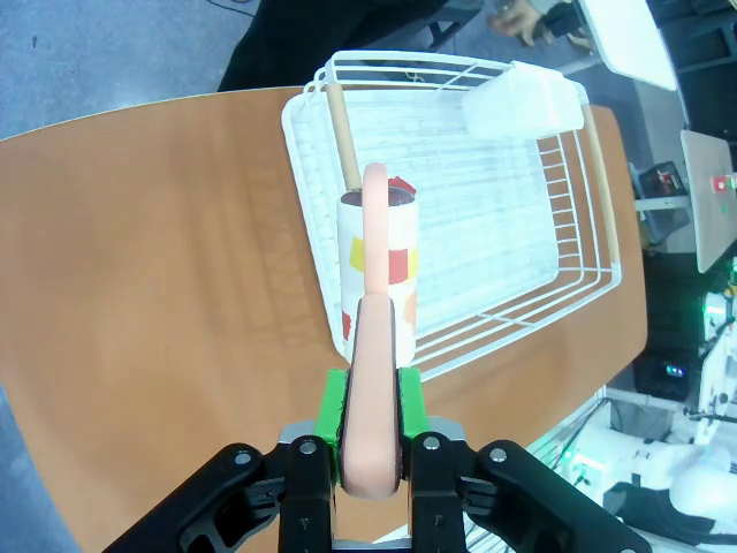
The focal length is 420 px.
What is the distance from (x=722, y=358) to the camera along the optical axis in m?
1.536

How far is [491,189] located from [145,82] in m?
1.054

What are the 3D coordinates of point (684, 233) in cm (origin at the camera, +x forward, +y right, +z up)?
(217.3, 208.8, 32.7)

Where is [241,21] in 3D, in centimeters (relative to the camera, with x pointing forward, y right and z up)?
(116.0, -42.1, 87.4)

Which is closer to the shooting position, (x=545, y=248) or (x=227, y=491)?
(x=227, y=491)

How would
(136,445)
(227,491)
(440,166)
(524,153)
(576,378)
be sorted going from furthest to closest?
(576,378) > (524,153) > (440,166) > (136,445) > (227,491)

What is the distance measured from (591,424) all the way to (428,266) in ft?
2.244

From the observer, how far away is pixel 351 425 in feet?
0.390

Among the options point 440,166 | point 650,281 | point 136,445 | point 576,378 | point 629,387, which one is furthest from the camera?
point 629,387

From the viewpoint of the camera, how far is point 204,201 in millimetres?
404

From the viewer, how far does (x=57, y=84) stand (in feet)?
2.899

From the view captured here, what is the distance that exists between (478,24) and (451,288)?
5.772 ft

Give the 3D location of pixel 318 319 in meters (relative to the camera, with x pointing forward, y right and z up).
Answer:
(0.468, -0.055, -0.042)

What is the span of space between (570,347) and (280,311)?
548 mm

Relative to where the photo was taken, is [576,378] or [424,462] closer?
[424,462]

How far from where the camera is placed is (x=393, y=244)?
193 millimetres

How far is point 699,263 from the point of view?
1.334 metres

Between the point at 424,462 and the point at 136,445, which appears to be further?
the point at 136,445

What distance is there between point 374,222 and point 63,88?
1.270 metres

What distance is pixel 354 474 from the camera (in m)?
0.108

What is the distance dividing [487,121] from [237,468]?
0.532 meters

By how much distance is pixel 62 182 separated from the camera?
0.330 m

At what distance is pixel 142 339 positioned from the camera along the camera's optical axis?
37.4cm
